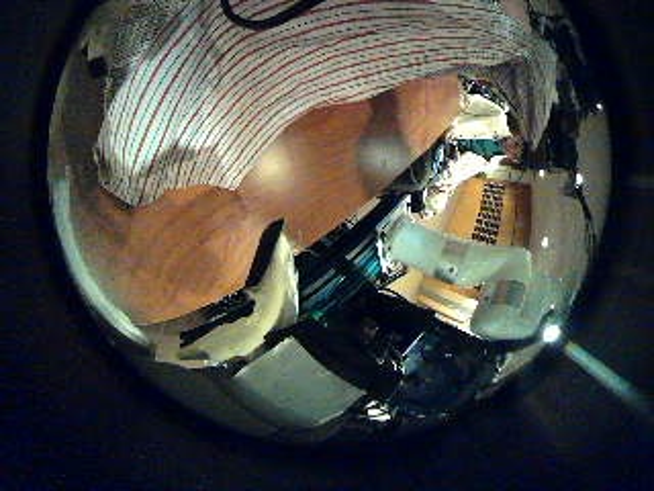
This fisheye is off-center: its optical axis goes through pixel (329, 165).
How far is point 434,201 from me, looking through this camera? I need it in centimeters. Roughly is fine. 72
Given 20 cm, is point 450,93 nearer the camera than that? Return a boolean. False
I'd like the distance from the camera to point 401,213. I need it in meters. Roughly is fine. 0.32
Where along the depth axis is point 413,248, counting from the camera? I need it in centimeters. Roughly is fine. 26
